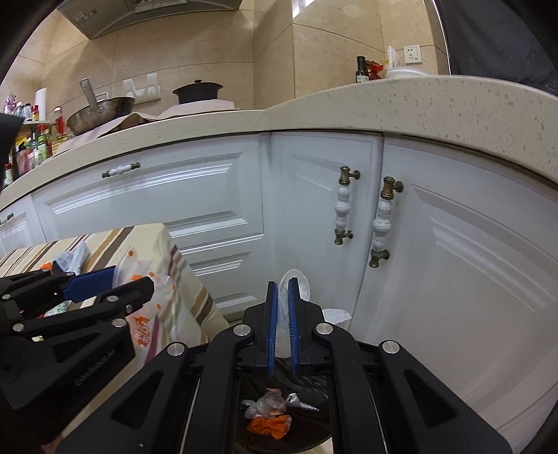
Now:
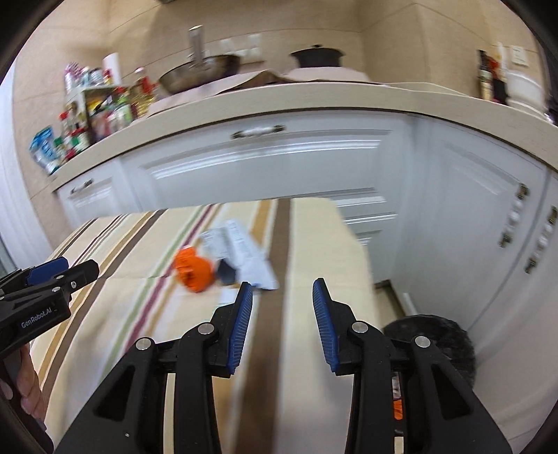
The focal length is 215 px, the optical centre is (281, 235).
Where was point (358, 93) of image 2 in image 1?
[204, 123]
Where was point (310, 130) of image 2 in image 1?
[163, 164]
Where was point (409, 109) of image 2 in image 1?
[258, 129]
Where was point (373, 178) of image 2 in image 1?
[230, 201]
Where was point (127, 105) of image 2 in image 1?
[44, 144]
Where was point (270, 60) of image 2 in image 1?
[165, 97]
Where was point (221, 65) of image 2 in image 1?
[112, 108]
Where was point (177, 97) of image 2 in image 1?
[77, 139]
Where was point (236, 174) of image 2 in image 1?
[110, 209]
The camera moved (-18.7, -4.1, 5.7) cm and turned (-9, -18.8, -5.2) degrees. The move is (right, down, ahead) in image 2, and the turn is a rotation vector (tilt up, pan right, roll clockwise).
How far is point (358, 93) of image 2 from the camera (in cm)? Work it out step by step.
Match in image 1: (204, 123)
Lens distortion: too large to triangulate
Depth by eye: about 38.4 cm
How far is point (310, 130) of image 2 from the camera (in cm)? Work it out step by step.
Match in image 1: (163, 164)
Lens distortion: too large to triangulate
Depth by eye: about 45.2 cm
